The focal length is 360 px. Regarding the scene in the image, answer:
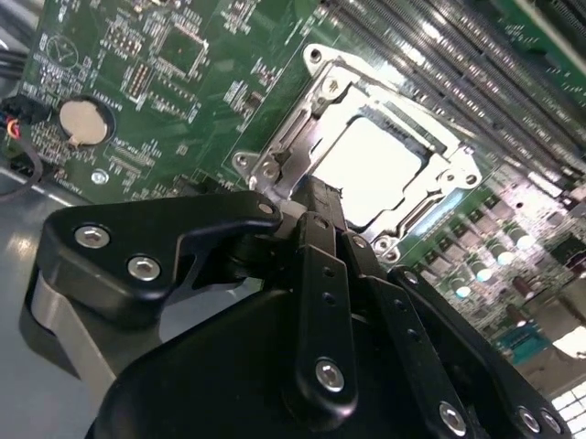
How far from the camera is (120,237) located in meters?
0.075

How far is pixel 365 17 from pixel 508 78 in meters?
0.067

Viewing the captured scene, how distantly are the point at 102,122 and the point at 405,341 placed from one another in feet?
0.494

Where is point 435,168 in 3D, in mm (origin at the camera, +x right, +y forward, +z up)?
(67, 167, 23)

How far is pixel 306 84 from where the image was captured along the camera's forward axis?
0.511 ft

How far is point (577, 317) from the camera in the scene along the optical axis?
0.641 ft

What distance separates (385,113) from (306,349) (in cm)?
12.1

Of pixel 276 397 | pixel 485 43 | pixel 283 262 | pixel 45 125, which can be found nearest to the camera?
pixel 276 397

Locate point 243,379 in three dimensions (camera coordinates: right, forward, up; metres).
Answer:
(-0.008, 0.063, -0.028)

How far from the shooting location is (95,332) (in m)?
0.066

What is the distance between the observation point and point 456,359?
3.77 inches

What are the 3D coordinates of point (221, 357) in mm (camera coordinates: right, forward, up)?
(-13, 65, -25)

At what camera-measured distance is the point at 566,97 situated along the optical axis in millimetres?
154

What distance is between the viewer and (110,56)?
150 millimetres

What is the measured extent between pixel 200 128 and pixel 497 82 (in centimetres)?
13.1

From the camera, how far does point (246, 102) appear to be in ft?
0.523

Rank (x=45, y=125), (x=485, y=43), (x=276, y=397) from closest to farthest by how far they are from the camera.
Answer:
(x=276, y=397) < (x=485, y=43) < (x=45, y=125)

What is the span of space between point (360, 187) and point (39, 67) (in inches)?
5.89

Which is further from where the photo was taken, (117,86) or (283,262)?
(117,86)

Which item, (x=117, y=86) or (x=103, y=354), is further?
(x=117, y=86)

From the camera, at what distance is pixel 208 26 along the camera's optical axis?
145mm

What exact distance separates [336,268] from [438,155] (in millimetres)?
96

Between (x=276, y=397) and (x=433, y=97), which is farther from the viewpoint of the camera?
(x=433, y=97)
